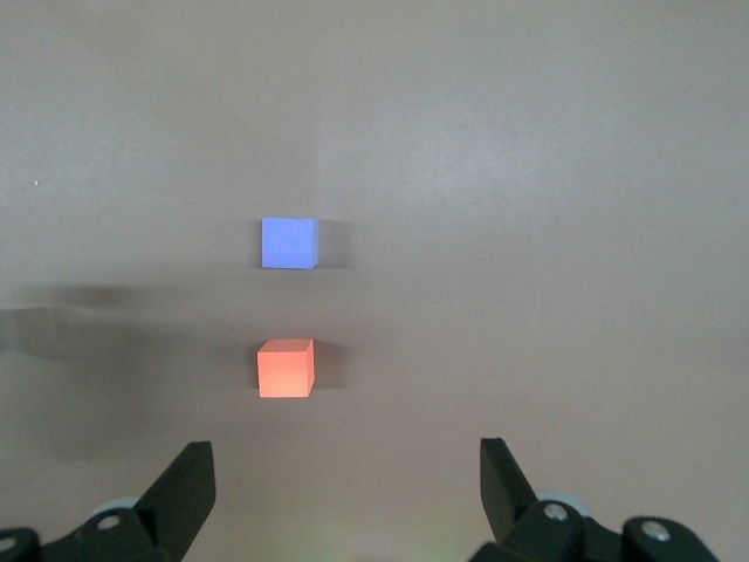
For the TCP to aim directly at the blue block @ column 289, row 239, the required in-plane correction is 90 millimeters left and 67 millimeters up.
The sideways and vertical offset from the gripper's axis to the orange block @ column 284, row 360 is 102 millimeters left and 84 millimeters down.
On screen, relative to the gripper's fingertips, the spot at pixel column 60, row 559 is lower.
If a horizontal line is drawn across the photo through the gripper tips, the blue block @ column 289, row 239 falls above it.
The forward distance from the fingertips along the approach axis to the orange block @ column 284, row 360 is 399 millimeters.
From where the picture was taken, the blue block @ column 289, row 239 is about 542 millimeters away.
